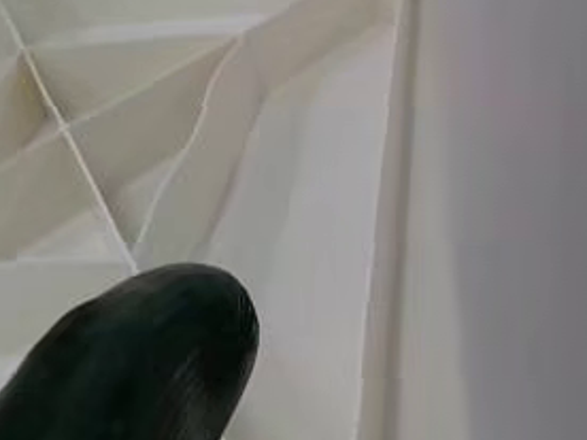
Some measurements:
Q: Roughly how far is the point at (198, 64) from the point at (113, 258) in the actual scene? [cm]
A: 12.7
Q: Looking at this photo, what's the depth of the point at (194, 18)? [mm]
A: 446
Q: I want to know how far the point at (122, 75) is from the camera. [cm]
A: 36.2
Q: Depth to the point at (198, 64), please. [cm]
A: 34.3
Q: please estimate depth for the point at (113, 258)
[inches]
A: 9.4
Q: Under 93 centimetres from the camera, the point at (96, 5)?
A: yes
